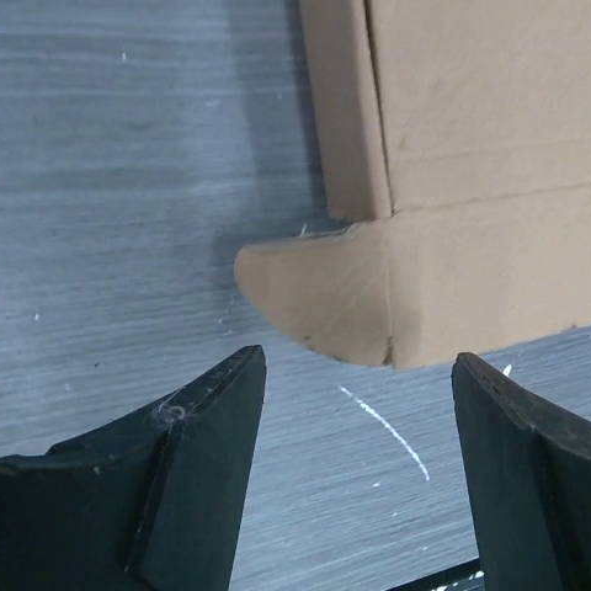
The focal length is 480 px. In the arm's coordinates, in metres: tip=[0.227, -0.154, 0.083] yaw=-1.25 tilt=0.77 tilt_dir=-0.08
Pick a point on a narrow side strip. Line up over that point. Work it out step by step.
Narrow side strip: at (342, 111)
Spot straight below the gripper: (341, 342)
Error right in the image ≈ 0.007 m
Error up in the image ≈ 0.077 m
Image right, in the arm's axes = (cos(yaw), sin(yaw)) = (cos(-1.25), sin(-1.25)) = (0.315, -0.949)
Image up, in the arm's axes = (-sin(yaw), cos(yaw)) = (0.949, 0.315)
Move = error right × image right + error up × image up = 0.007 × (0.315, -0.949) + 0.077 × (0.949, 0.315) = (0.075, 0.018) m
Goal = tip + move = (0.227, -0.154) + (0.075, 0.018) = (0.302, -0.136) m
Distance to move = √(0.075² + 0.018²) = 0.077 m
Lined up already (within 0.02 m)? 0.077 ≥ 0.02, so no
